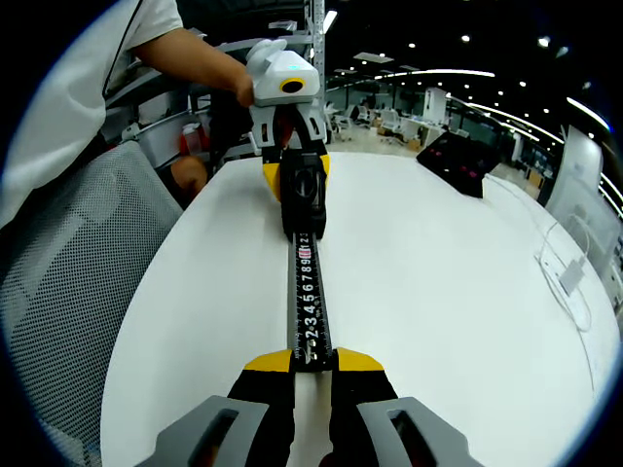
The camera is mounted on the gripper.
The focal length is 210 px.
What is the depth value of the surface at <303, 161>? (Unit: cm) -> It's roughly 18.7 cm from the lens.
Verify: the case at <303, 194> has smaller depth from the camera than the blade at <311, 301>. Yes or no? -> no
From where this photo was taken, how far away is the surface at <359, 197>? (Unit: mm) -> Maybe 304 mm.
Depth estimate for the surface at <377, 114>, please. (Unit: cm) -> 406.9 cm, roughly.
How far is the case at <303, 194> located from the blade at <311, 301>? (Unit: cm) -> It's about 9.9 cm.
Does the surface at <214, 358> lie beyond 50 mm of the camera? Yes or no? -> yes
